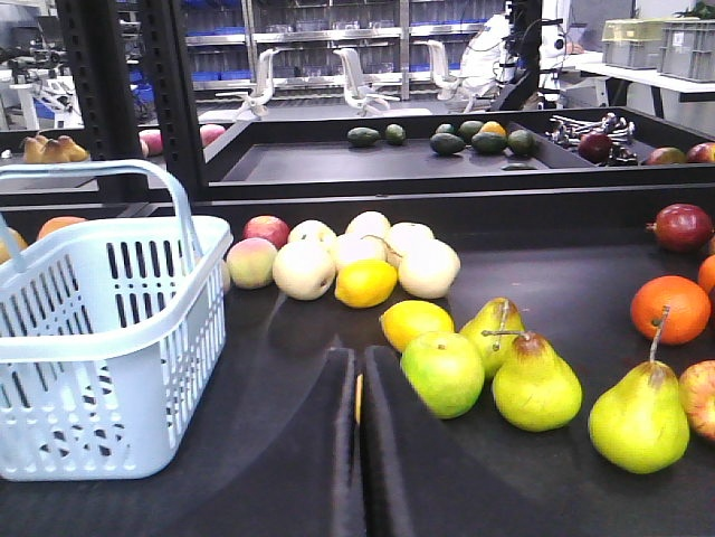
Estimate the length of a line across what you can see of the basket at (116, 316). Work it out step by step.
Actual size: about 26.1 cm
Endpoints: (116, 161), (116, 478)
Size in pixels = 478 - 161 = 317 px
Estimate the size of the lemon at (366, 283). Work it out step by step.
Actual size: about 7.8 cm
Endpoints: (336, 279), (394, 288)
Size in pixels = sqrt((394 - 336)^2 + (288 - 279)^2) = 59 px
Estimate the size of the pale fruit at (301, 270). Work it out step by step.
Actual size: about 8.2 cm
Endpoints: (280, 289), (327, 250)
Size in pixels = sqrt((327 - 280)^2 + (289 - 250)^2) = 61 px
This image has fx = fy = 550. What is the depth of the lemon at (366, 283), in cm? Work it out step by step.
Depth = focal length * actual size / size in pixels = 550 * 7.8 / 59 = 72.7 cm
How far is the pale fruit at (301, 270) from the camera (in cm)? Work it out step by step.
Depth = focal length * actual size / size in pixels = 550 * 8.2 / 61 = 73.9 cm
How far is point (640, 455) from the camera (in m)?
0.43
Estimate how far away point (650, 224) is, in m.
0.88
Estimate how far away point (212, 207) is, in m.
0.97
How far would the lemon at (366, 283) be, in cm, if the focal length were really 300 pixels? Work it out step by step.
Depth = focal length * actual size / size in pixels = 300 * 7.8 / 59 = 39.7 cm
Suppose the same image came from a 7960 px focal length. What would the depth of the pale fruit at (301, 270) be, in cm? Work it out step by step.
Depth = focal length * actual size / size in pixels = 7960 * 8.2 / 61 = 1070.0 cm
